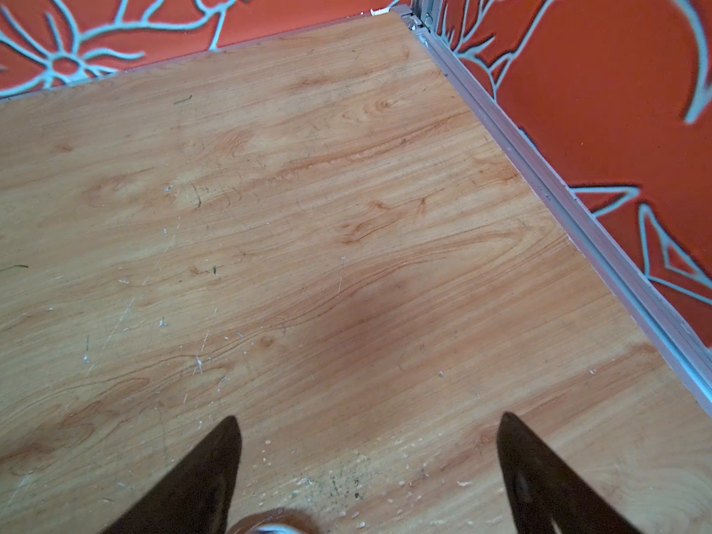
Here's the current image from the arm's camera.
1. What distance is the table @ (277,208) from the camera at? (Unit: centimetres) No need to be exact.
27 centimetres.
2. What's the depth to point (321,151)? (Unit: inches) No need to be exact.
12 inches.
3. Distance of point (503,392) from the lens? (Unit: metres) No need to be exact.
0.20 metres.
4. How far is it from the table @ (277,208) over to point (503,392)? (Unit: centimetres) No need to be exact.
22 centimetres.
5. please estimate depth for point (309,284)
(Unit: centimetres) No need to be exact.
24 centimetres.
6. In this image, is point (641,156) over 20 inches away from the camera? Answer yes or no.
No.
